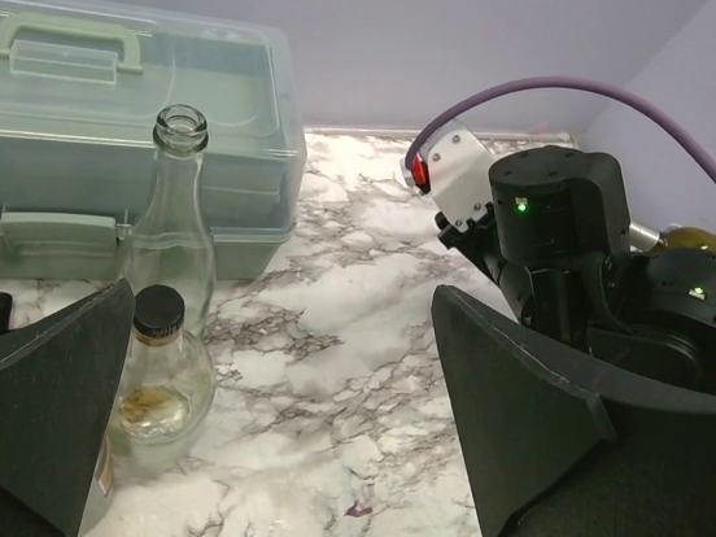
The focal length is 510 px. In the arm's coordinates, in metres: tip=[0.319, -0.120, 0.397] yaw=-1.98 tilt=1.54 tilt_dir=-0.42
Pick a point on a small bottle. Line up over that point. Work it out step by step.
Small bottle: at (169, 252)
Spot straight below the gripper: (186, 513)
Gap right in the image ≈ -0.046 m
Gap up in the image ≈ 0.143 m
Image right, in the arm's axes = (cos(yaw), sin(yaw)) = (cos(-1.98), sin(-1.98)) = (-0.398, -0.917)
Image up, in the arm's axes = (-sin(yaw), cos(yaw)) = (0.917, -0.398)
Move = gap right × image right + gap up × image up = -0.046 × (-0.398, -0.917) + 0.143 × (0.917, -0.398) = (0.149, -0.015) m
New position = tip + move = (0.319, -0.120) + (0.149, -0.015) = (0.468, -0.135) m
Length of the move = √(0.149² + (-0.015)²) = 0.150 m
Lined up already (within 0.02 m)? 0.150 ≥ 0.02, so no
